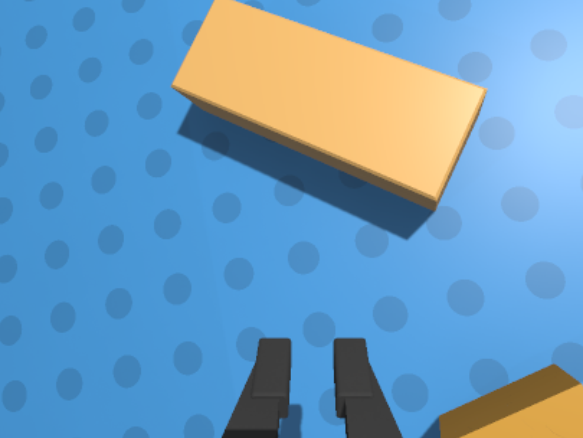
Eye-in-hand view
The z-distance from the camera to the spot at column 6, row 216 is 12 inches.
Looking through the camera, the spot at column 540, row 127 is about 8 inches away.
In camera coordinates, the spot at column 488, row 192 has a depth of 9 inches.
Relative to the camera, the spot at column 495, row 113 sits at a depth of 9 inches.
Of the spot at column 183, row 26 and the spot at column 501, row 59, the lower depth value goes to the spot at column 501, row 59.
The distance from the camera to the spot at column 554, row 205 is 8 inches.
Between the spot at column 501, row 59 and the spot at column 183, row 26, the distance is 7 inches.
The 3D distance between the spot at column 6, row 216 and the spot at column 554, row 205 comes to 12 inches.
